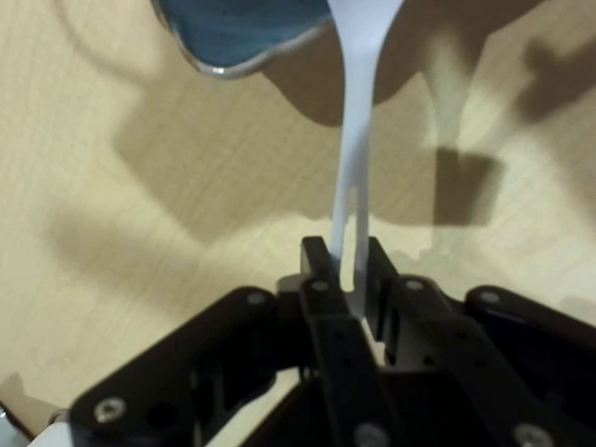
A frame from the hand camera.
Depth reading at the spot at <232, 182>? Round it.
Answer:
24 centimetres
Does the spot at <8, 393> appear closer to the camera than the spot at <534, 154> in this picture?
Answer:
no
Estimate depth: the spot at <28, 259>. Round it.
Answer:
36 centimetres
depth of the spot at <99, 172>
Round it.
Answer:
28 centimetres
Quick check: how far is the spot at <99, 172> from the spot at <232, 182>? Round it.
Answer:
10 centimetres
